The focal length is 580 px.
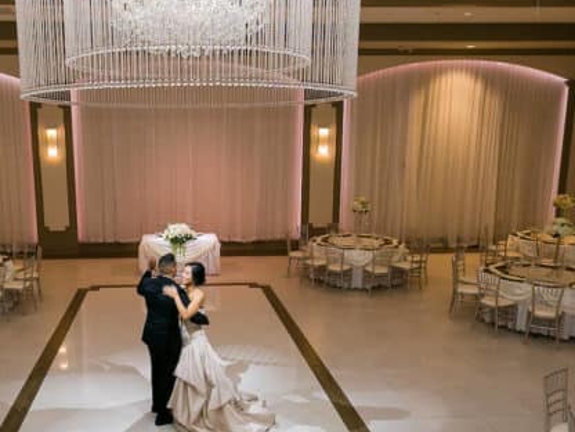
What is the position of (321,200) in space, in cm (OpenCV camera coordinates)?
(57, -30, 1206)

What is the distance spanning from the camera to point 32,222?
1102cm

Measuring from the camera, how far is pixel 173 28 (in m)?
3.95

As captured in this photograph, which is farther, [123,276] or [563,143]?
[563,143]

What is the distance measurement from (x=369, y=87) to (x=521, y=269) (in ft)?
17.3

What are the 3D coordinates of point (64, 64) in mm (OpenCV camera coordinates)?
(-1478, -986, 3667)

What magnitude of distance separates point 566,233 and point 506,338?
2141mm

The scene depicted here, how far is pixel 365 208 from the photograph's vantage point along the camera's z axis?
10.5m

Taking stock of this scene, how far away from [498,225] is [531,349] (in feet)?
20.3

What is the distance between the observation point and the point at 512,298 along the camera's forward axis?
7.78 m

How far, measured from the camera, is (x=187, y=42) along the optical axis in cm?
399

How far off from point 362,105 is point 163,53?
849 centimetres

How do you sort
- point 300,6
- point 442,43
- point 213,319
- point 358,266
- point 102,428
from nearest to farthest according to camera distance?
1. point 300,6
2. point 102,428
3. point 213,319
4. point 358,266
5. point 442,43

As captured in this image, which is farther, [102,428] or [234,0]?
[102,428]

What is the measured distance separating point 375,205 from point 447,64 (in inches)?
124

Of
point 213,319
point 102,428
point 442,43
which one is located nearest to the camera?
point 102,428

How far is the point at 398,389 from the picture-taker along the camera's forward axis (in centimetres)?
598

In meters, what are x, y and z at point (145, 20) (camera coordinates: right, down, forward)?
(-1.00, -1.33, 3.93)

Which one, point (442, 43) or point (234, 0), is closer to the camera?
point (234, 0)

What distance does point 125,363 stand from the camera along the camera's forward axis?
6.23 metres

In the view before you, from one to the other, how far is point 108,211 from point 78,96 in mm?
2275

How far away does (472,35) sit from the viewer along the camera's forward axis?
11367 mm

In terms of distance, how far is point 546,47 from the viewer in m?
12.3
